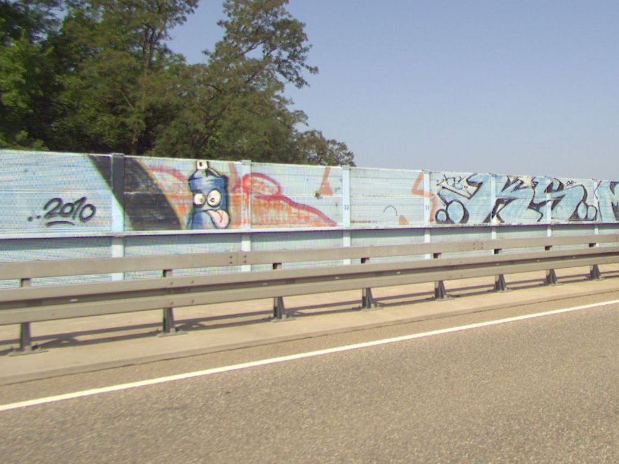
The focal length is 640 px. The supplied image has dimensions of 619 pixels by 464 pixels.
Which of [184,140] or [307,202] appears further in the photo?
[184,140]

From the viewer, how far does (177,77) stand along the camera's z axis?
29777 mm

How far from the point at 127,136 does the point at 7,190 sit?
2646cm

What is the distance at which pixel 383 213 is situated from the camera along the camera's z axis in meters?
12.2

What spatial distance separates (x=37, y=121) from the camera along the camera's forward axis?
31888mm

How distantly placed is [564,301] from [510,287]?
1.21m

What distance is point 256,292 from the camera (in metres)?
7.32

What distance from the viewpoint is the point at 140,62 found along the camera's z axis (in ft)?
115

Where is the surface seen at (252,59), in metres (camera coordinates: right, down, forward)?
(-2.52, -7.60, 29.79)

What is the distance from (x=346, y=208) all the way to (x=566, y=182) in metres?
6.73

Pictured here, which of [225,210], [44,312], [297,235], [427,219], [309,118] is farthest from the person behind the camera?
[309,118]

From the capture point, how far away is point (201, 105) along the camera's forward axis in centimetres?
3097

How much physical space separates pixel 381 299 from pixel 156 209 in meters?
3.59

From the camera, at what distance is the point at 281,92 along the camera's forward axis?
29.4 metres

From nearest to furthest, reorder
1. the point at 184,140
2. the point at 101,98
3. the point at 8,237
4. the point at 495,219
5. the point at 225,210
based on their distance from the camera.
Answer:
the point at 8,237
the point at 225,210
the point at 495,219
the point at 101,98
the point at 184,140

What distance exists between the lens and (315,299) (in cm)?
951

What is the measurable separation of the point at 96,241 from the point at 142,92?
21190 millimetres

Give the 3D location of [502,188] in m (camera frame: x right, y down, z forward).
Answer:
(4.34, -0.93, 14.00)

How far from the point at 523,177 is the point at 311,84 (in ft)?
79.9

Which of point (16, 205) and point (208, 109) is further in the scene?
point (208, 109)

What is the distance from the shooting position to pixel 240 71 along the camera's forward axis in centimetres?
3009

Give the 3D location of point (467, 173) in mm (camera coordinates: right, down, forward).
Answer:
(3399, -1189, 13422)

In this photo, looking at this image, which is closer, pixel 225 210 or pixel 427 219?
pixel 225 210
